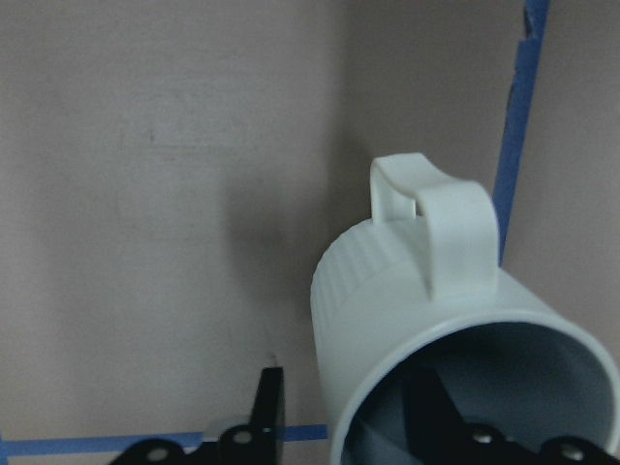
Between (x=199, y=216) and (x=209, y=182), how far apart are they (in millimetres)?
16

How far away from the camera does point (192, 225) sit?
19.2 cm

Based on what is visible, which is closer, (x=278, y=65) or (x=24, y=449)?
(x=278, y=65)

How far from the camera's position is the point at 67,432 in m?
0.221

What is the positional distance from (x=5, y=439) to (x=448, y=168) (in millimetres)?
247

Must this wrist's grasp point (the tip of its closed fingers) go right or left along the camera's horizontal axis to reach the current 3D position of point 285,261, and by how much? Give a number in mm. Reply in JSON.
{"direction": "left", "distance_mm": 25}

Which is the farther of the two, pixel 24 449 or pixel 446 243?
pixel 24 449

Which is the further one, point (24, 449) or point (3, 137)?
point (24, 449)

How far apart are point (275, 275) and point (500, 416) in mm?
106

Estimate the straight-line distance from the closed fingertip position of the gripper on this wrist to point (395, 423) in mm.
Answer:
30

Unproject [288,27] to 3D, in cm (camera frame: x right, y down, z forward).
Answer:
(-0.9, -7.8, 17.0)

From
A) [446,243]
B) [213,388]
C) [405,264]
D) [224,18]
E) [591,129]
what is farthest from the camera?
[213,388]

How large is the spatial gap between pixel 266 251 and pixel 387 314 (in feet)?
0.289

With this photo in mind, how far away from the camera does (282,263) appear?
20.2cm

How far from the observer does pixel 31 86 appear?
0.550 ft

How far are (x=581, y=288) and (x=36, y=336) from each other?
260 millimetres

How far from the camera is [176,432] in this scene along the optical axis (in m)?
0.228

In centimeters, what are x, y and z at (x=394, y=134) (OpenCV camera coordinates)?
(3.4, -4.2, 18.8)

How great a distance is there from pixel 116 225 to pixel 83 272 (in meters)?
0.027

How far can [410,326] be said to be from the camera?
113 mm

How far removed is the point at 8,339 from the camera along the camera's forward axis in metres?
0.201

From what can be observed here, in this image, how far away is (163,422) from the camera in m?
0.225

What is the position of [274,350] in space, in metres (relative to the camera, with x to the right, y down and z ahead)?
(-0.018, 0.056, 0.217)

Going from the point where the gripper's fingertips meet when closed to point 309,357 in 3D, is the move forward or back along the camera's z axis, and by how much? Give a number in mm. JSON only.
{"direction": "forward", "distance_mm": 61}

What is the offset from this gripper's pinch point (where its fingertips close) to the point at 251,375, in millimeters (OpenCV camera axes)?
(-43, 12, 61)

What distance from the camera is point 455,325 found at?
108mm

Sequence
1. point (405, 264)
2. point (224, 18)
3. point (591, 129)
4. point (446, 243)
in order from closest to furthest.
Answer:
point (446, 243) → point (405, 264) → point (224, 18) → point (591, 129)
